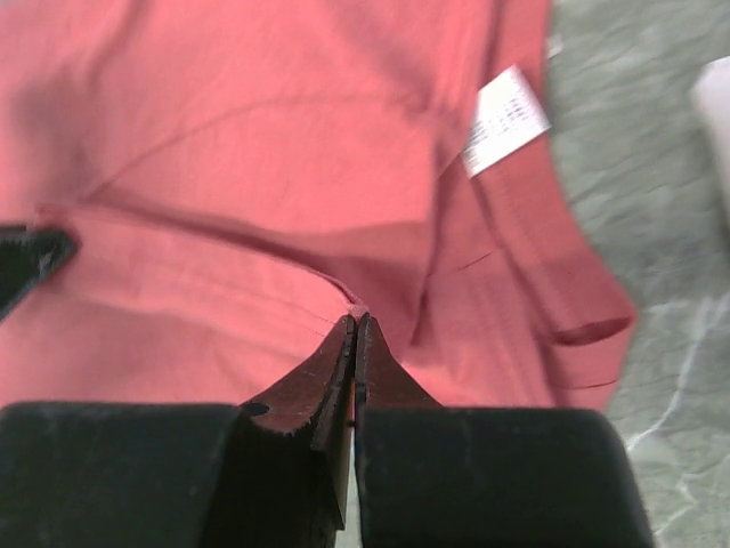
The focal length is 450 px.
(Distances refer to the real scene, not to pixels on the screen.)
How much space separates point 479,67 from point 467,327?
0.321ft

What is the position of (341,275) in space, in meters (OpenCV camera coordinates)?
(-0.014, 0.002, 0.195)

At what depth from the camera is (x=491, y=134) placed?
0.167m

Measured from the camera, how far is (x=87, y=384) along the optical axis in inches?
11.64

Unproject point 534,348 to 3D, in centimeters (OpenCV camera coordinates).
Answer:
(6.2, 3.0, 17.5)

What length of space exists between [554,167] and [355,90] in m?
0.080

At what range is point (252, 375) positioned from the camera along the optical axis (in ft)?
0.782

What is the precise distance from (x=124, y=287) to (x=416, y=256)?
159 mm

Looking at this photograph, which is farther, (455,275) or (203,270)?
(203,270)

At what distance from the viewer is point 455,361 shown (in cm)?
18.4

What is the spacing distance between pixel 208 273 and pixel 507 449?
0.680 feet

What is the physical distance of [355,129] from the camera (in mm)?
172

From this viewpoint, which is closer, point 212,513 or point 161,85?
point 212,513

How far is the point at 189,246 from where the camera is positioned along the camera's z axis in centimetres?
21.9

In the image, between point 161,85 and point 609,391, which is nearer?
point 609,391

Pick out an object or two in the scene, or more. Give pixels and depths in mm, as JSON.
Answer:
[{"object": "white label", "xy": [505, 119], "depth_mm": 162}]

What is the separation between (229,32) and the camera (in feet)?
0.607

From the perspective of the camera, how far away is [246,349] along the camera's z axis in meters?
0.237
